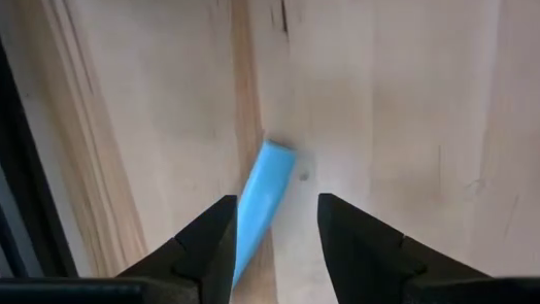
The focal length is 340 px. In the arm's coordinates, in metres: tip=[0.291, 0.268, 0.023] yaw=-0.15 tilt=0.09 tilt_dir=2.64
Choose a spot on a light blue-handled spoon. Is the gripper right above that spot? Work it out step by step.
Light blue-handled spoon: pixel (265, 187)
Spot straight below the gripper: (282, 182)
Error right in the picture ≈ -0.007 m
Error up in the picture ≈ -0.002 m
Picture right, in the arm's axes = (cos(yaw), sin(yaw)) = (cos(-0.15), sin(-0.15)) = (0.989, -0.149)
Picture up, in the arm's axes = (-sin(yaw), cos(yaw)) = (0.149, 0.989)
Move = error right * picture right + error up * picture up = -0.007 * (0.989, -0.149) + (-0.002) * (0.149, 0.989) = (-0.007, -0.001) m
New position = tip + move = (0.291, 0.268) + (-0.007, -0.001) = (0.284, 0.267) m
Length of the move = sqrt((-0.007)^2 + (-0.001)^2) = 0.007 m
Lined up (within 0.02 m)? 0.007 < 0.02, so yes
